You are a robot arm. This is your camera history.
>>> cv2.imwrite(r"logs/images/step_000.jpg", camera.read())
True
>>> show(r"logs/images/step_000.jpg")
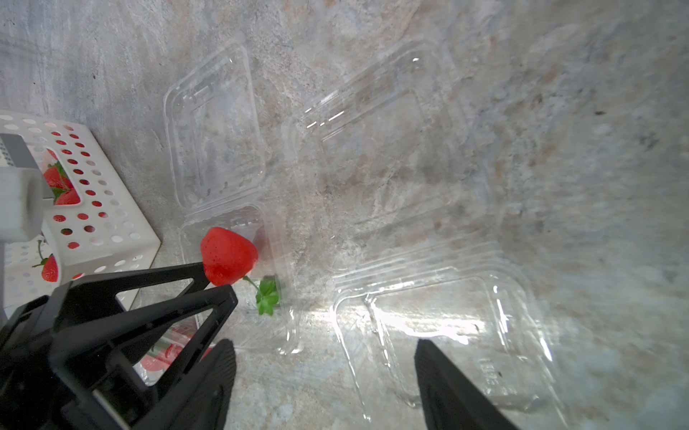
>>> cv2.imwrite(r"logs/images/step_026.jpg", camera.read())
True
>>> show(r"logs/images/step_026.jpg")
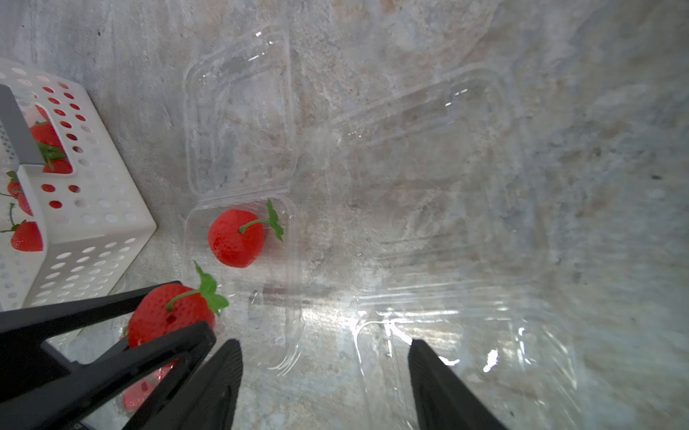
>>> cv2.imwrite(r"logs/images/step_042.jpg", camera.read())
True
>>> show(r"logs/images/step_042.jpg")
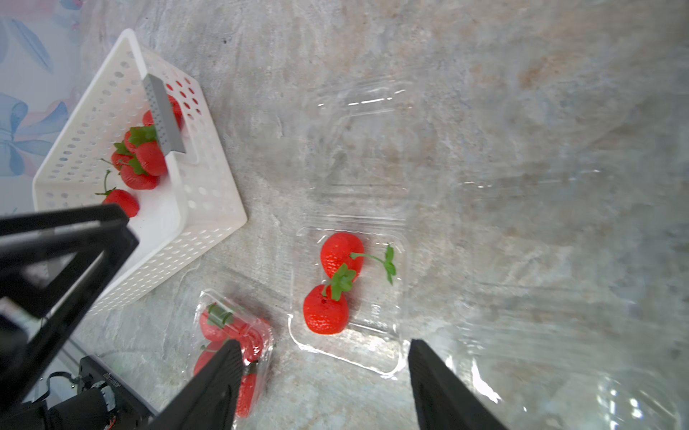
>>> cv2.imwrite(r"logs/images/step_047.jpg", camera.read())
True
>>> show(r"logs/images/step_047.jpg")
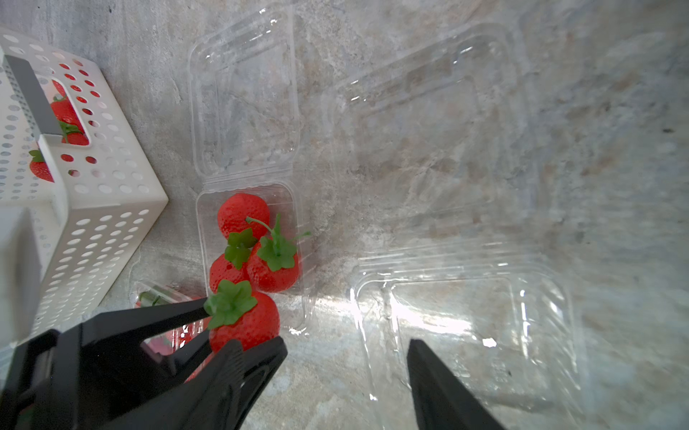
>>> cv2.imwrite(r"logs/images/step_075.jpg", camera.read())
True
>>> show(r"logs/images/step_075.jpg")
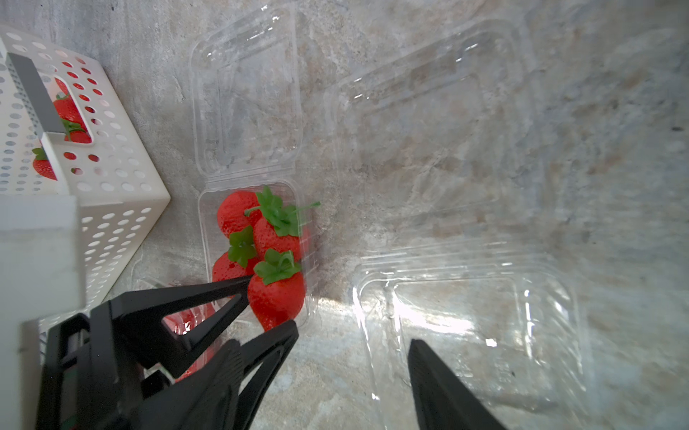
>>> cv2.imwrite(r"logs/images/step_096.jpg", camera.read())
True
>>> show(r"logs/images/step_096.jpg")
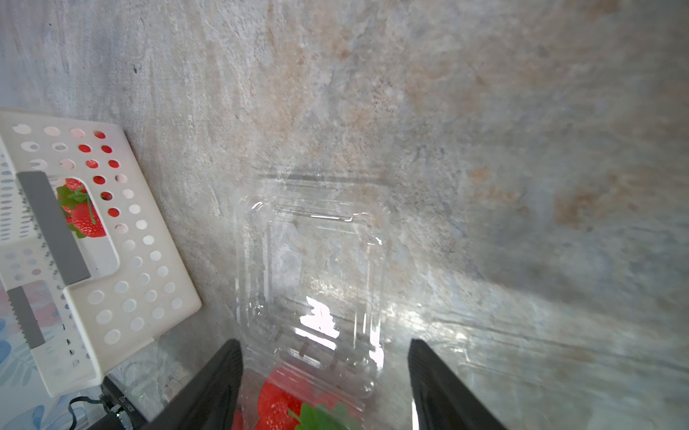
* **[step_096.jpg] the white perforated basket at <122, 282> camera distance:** 7.5 in
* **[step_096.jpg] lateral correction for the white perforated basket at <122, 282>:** 6.5 in left
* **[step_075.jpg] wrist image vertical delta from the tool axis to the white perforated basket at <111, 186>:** 0.5 in up
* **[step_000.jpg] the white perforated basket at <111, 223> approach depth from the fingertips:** 5.9 in
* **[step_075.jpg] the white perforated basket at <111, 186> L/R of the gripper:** left
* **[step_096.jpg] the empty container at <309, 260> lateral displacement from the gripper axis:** 0.6 in left
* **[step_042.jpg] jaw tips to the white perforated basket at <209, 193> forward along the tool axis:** 6.2 in
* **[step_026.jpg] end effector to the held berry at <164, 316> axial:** 1.0 in
